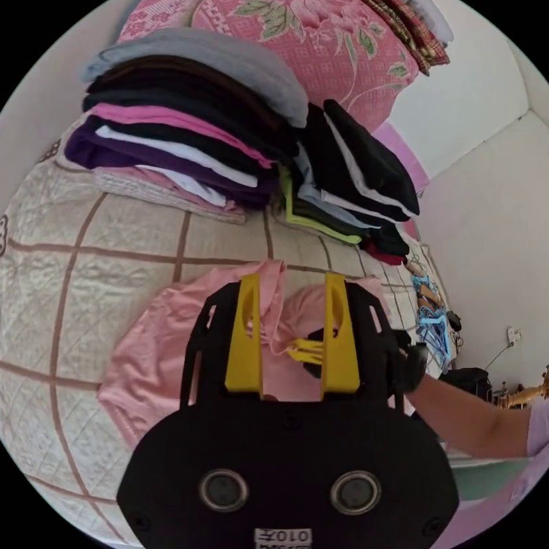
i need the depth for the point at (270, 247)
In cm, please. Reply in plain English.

The camera is separated from the point at (270, 247) by 44 centimetres.

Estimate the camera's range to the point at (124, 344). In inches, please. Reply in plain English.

The estimated depth of the point at (124, 344) from the camera is 8 inches.

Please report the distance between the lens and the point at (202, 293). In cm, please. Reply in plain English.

From the lens, the point at (202, 293) is about 30 centimetres away.

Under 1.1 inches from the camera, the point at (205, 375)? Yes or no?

No

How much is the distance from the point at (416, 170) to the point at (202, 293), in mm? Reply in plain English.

The point at (416, 170) and the point at (202, 293) are 2331 millimetres apart.

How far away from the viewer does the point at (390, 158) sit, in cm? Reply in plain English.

From the lens, the point at (390, 158) is about 34 centimetres away.

